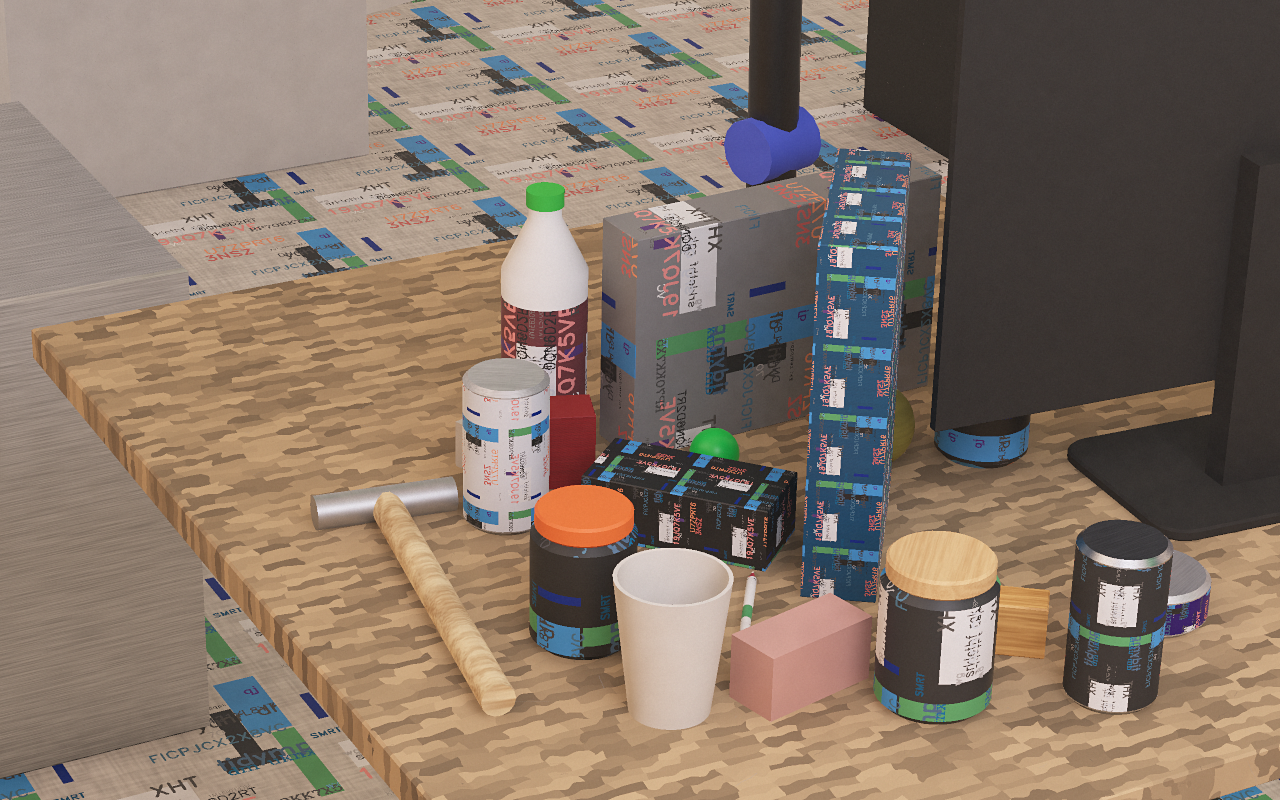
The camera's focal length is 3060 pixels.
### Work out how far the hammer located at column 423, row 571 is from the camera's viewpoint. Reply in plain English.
From where the picture was taken, the hammer located at column 423, row 571 is about 2.22 meters away.

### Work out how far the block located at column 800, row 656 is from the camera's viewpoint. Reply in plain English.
From where the picture was taken, the block located at column 800, row 656 is about 2.09 meters away.

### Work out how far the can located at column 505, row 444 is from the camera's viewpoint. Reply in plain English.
From where the picture was taken, the can located at column 505, row 444 is about 2.29 meters away.

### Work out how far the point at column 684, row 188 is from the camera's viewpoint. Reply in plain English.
From where the picture was taken, the point at column 684, row 188 is about 4.99 meters away.

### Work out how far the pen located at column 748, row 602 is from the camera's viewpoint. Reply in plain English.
From where the picture was taken, the pen located at column 748, row 602 is about 2.23 meters away.

